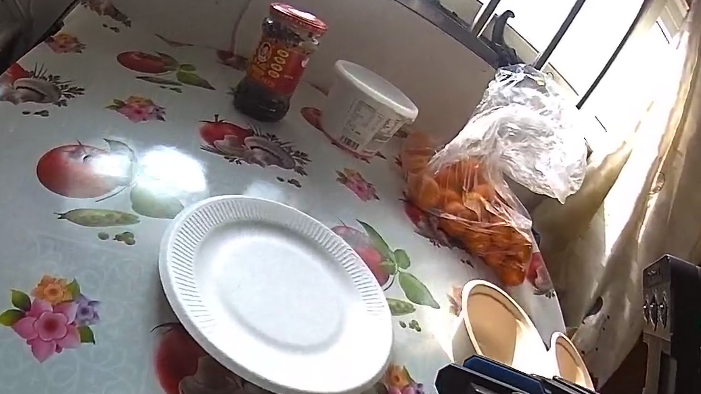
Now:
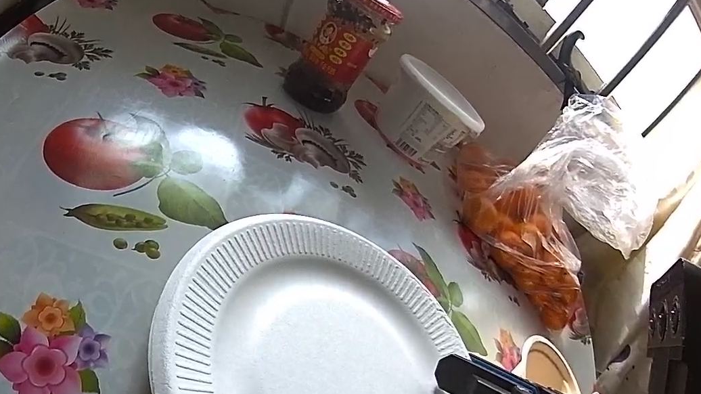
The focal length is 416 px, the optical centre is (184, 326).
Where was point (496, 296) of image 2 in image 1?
[447, 260]
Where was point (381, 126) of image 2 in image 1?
[326, 127]
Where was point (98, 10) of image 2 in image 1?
[69, 54]
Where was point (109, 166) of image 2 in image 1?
[90, 180]
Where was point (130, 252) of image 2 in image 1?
[111, 241]
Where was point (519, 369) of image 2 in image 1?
[464, 310]
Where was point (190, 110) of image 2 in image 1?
[153, 131]
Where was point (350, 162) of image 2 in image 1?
[295, 160]
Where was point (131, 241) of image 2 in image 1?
[112, 233]
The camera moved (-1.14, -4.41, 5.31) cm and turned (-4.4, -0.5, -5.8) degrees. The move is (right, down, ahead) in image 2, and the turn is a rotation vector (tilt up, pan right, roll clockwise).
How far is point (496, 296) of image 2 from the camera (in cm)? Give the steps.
Same point in image 1: (447, 260)
Lens distortion: too large to triangulate
Estimated depth: about 33.6 cm
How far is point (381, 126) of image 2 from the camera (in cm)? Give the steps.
Same point in image 1: (326, 127)
Lens distortion: too large to triangulate
Estimated depth: about 38.5 cm
